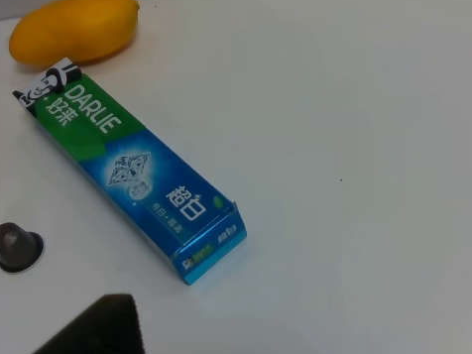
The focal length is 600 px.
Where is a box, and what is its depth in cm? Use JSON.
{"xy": [177, 208], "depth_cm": 41.7}
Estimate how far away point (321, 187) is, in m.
0.466
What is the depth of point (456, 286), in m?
0.404
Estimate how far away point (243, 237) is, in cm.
44.3
